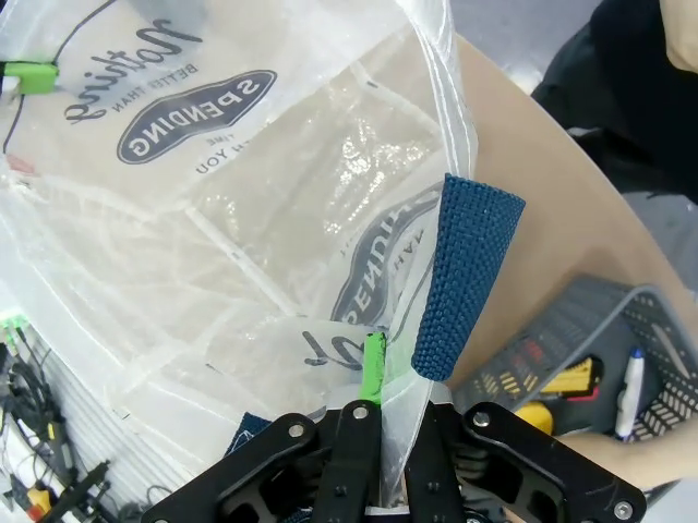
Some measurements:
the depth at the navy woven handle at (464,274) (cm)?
10.0

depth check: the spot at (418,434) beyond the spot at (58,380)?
nope

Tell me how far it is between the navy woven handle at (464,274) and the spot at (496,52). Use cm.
135.5

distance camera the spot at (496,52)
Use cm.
113.8

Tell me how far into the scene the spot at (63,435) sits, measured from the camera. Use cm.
68.7

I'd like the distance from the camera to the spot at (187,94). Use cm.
23.0

